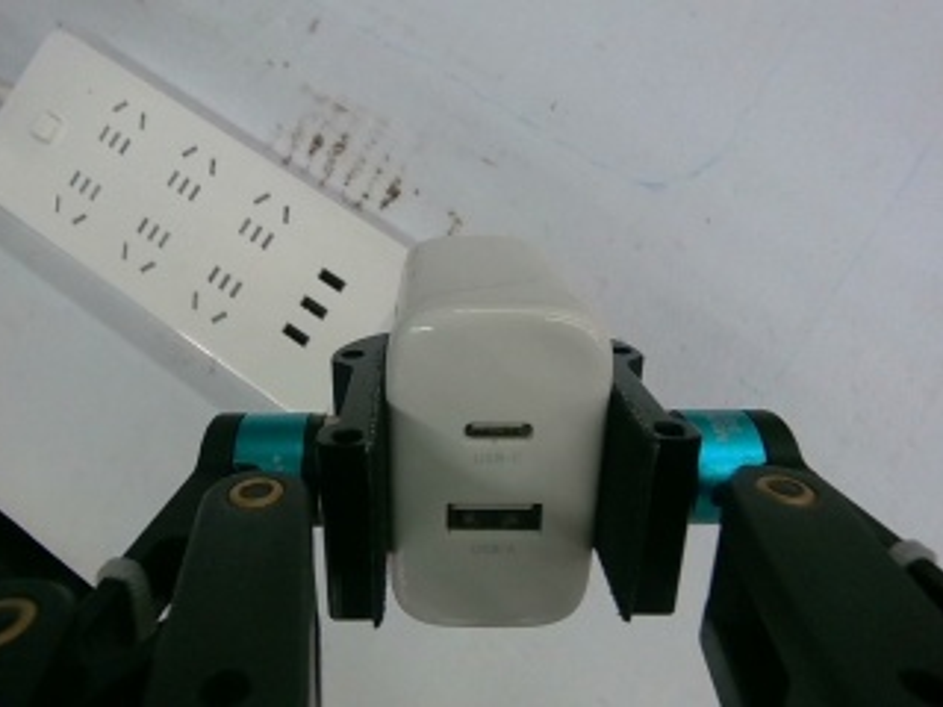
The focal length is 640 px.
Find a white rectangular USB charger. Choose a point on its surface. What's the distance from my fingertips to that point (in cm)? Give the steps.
Where the fingertips would meet: pixel (465, 390), depth ≈ 11.2 cm
White rectangular USB charger: pixel (496, 443), depth ≈ 9.0 cm
Ahead = object depth − fingertip depth = 9.0 − 11.2 = -2.2 cm
Right of the fingertips ≈ 0.3 cm
Down from the fingertips ≈ 0.6 cm
Total distance = √(ahead² + right² + down²) = √((-2.2)² + 0.3² + 0.6²) = 2.3 cm
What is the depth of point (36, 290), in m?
0.325
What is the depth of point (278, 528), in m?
0.065
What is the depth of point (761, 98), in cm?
28.2
